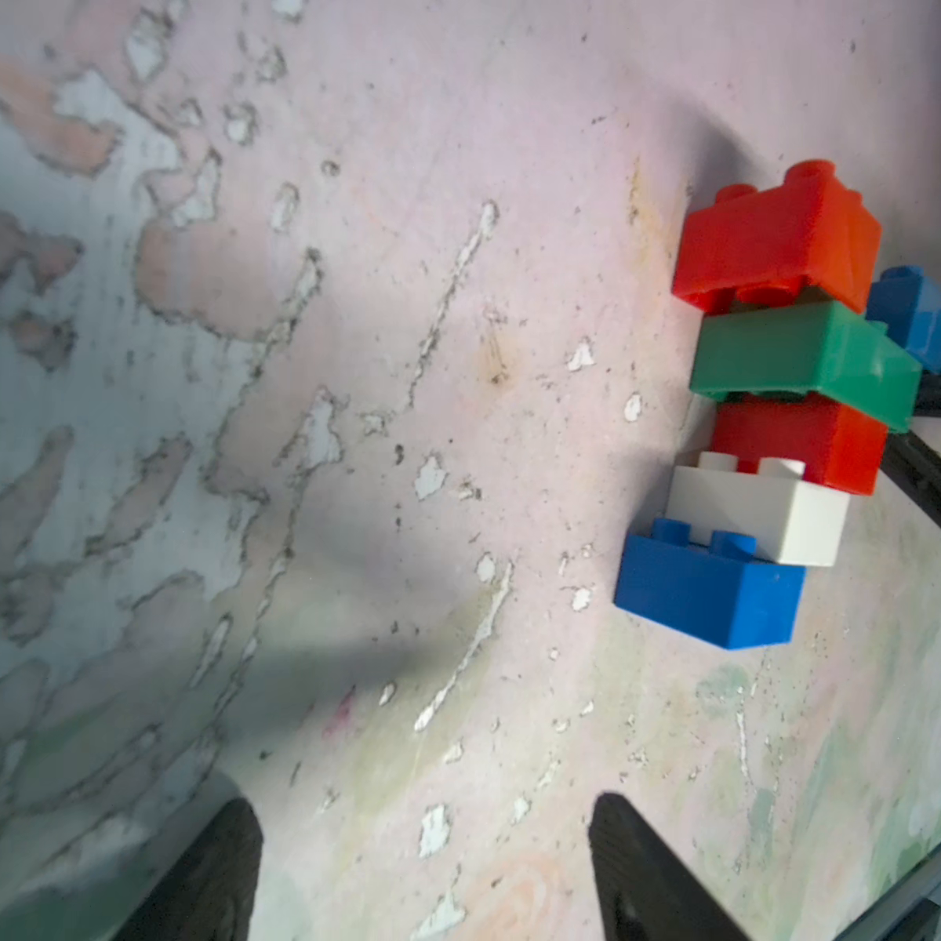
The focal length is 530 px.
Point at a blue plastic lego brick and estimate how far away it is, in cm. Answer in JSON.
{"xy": [720, 596], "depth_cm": 12.6}
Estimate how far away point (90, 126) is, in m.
0.069
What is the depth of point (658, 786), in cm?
17.2
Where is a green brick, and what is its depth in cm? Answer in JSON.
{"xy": [809, 347], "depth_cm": 12.3}
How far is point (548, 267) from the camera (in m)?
0.112
